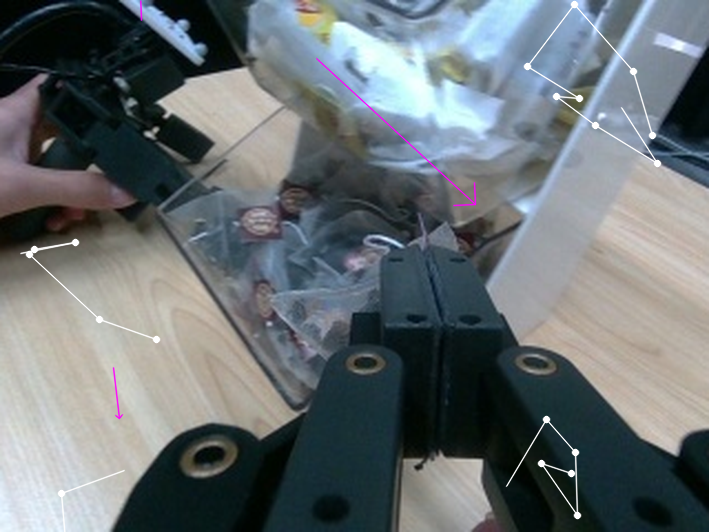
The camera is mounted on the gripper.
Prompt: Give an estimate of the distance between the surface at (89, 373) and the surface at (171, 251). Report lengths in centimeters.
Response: Around 9.8 centimeters.

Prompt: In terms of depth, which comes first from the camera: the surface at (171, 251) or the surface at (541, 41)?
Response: Closer: the surface at (541, 41)

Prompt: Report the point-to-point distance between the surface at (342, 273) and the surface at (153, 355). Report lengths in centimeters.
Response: The distance is about 12.5 centimeters.

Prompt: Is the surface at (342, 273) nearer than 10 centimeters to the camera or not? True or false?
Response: false

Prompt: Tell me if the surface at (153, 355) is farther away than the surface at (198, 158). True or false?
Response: false

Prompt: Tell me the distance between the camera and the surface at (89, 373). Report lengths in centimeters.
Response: Around 25.5 centimeters.

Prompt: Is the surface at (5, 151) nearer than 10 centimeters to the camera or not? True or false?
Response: false

